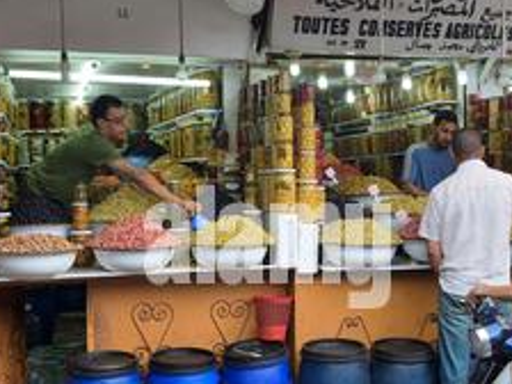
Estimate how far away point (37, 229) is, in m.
5.125
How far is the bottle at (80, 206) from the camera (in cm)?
512.9
